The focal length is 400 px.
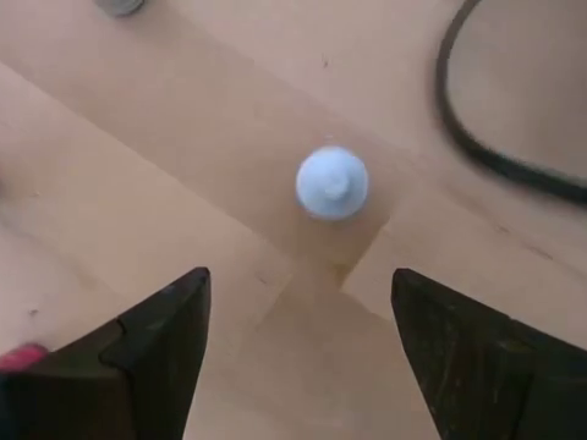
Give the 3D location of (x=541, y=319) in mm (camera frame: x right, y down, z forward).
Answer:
(78, 31, 128)

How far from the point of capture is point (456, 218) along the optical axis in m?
0.127

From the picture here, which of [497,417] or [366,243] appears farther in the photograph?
[366,243]

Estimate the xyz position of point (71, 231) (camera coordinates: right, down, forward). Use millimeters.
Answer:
(-81, 4, 140)

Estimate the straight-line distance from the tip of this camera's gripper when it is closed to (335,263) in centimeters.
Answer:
2.5

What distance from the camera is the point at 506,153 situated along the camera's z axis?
0.402 ft

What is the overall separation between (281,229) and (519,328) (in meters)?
0.077

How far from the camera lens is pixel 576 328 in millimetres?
127

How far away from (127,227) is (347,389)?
9.5cm

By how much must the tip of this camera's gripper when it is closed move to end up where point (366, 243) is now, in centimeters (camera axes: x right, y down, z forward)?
(1.9, -1.1, 2.1)

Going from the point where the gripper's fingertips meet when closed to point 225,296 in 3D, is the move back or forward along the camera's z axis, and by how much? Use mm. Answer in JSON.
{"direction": "forward", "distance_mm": 27}

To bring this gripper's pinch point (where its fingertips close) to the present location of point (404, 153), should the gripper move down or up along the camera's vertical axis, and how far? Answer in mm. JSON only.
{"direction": "up", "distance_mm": 40}

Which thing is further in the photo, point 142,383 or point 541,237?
point 541,237

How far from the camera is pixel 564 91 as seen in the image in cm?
11.9

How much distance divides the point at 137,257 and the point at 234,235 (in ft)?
0.120

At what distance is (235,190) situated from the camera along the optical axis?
0.133 meters

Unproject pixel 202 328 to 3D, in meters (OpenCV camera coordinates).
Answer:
(-0.021, 0.025, 0.091)

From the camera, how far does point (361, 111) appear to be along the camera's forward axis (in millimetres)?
127

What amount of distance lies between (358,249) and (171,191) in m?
0.067

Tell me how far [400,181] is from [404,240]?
0.062 feet

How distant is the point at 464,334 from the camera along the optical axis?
80mm

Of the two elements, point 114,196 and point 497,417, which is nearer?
point 497,417

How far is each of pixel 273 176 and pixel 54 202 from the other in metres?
0.081

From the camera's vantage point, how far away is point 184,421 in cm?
8.1

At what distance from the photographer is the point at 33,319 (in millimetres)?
144
